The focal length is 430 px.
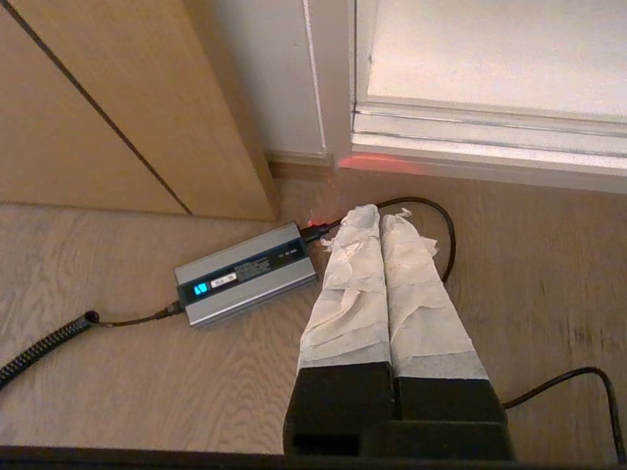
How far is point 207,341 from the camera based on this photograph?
72.9 cm

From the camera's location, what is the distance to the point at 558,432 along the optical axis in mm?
631

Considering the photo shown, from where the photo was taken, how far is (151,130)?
21.24 inches

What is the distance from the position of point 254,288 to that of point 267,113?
28.2 centimetres

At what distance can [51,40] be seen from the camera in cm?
41.3

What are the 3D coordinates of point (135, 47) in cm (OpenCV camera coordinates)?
(-16.8, -17.7, 41.0)

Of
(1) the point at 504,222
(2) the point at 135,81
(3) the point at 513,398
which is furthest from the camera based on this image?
(1) the point at 504,222

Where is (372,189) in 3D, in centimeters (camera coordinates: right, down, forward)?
(11.2, -8.6, 80.6)

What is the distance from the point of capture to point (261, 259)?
0.718m

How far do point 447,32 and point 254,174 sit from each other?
51.4cm

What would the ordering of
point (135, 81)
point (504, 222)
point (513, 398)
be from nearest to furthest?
1. point (135, 81)
2. point (513, 398)
3. point (504, 222)

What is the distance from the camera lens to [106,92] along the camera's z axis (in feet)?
1.564

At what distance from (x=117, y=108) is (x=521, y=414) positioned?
0.714 meters

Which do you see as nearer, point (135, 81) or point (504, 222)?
point (135, 81)

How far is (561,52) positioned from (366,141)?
1.384ft

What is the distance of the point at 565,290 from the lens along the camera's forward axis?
2.329ft

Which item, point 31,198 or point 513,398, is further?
point 31,198

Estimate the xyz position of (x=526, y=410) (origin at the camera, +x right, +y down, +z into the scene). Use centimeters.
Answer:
(33.6, 27.8, 64.6)

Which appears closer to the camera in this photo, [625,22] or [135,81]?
[135,81]

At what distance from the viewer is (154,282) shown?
77.6 cm

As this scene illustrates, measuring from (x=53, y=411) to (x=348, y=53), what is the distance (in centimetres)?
72.8

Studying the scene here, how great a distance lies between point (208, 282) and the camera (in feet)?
2.324

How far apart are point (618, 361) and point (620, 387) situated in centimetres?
4.1
